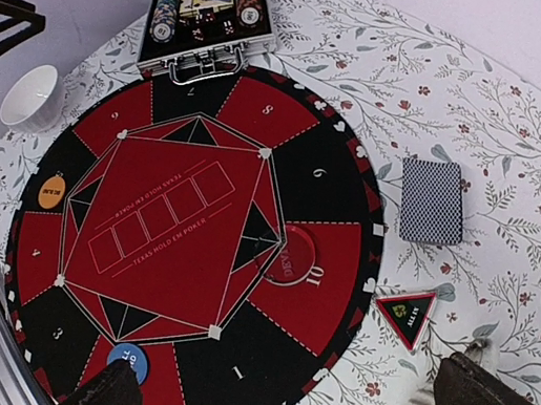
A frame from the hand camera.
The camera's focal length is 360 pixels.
[request] How far off is the spot at (214, 59) from the spot at (513, 362) (centimeters)?
[reply] About 52.2 cm apart.
[request] What is the depth value of the spot at (214, 59) (centimeters)?
[reply] Roughly 47.5 cm.
[request] Tell me how far into the scene the spot at (60, 383) sits, measured from the camera. Measure in centimeters.
[reply] Its depth is about 31.7 cm.
